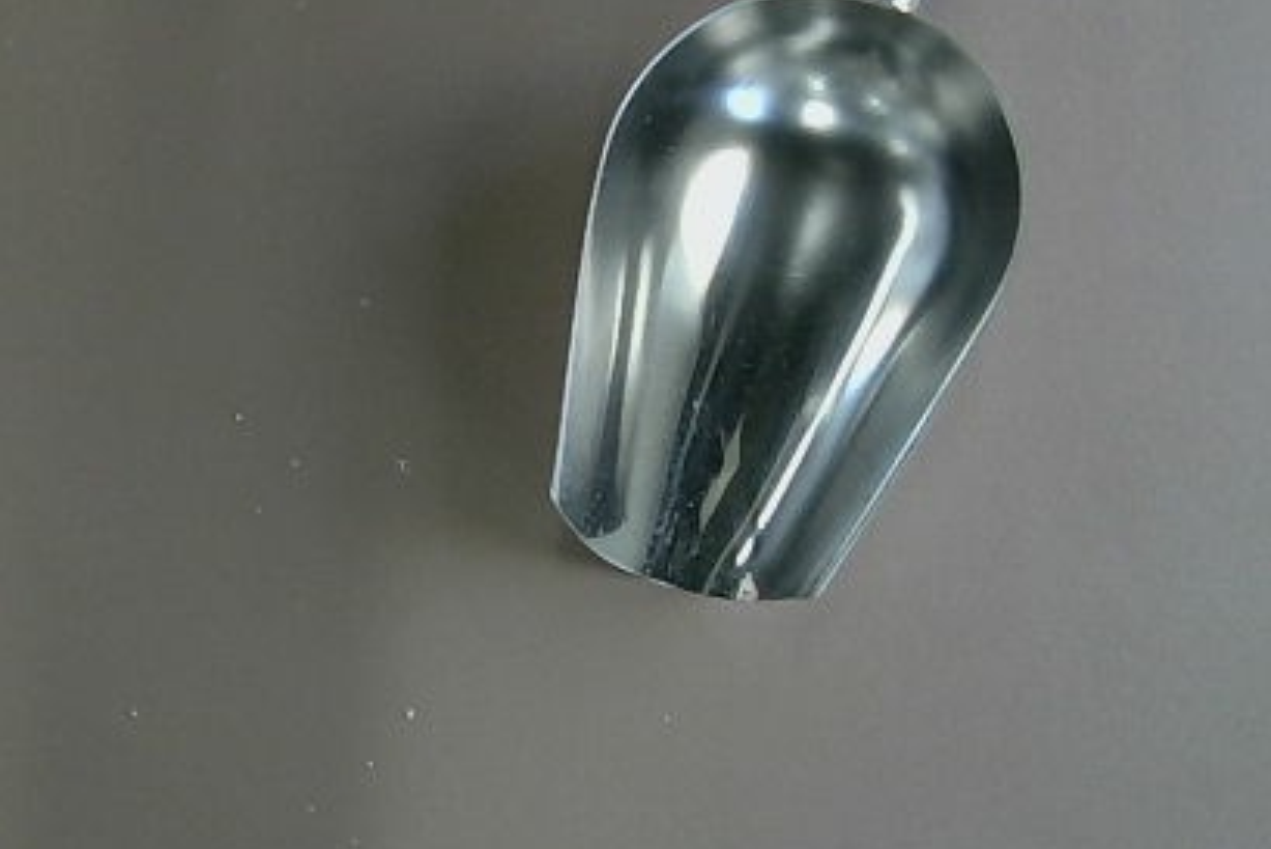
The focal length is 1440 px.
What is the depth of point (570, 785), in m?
0.362
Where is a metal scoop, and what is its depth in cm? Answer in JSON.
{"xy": [803, 228], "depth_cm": 34.1}
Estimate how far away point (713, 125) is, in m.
0.335
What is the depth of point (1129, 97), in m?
0.363
